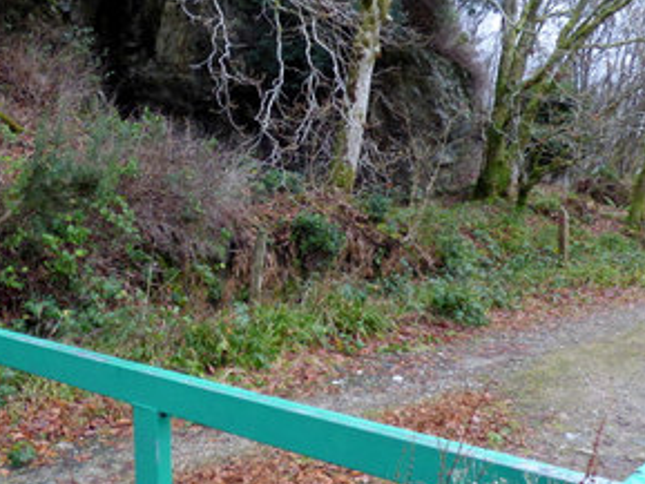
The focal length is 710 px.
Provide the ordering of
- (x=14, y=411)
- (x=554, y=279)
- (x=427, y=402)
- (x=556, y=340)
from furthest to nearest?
(x=554, y=279) → (x=556, y=340) → (x=427, y=402) → (x=14, y=411)

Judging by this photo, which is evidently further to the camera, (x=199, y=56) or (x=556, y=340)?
(x=199, y=56)

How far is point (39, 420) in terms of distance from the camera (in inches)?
190

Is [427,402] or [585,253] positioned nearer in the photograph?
[427,402]

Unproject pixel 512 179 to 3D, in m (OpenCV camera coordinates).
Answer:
(4.35, -1.40, 16.83)

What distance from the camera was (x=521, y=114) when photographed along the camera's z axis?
15.5m

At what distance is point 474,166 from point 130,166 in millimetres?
11764

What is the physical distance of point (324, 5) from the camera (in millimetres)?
11016

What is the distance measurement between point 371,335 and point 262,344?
170cm

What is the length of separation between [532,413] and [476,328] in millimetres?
3278

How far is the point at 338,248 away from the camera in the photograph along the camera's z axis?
927 centimetres

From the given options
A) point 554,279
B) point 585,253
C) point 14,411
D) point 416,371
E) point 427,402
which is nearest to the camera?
point 14,411

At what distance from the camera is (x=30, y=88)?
9.83 m

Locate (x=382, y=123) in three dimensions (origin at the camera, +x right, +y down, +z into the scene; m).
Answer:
(1.17, -2.34, 14.47)

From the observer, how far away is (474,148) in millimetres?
17082

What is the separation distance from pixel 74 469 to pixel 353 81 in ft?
27.6

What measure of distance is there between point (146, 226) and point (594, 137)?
1146 centimetres

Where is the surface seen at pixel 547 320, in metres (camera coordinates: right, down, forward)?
(3.03, 1.08, 9.76)

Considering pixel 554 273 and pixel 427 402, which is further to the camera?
pixel 554 273

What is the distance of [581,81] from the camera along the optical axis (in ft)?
75.4

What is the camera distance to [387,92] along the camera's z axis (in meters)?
14.7

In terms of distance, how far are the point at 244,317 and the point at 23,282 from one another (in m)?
2.09

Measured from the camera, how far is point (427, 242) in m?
10.9
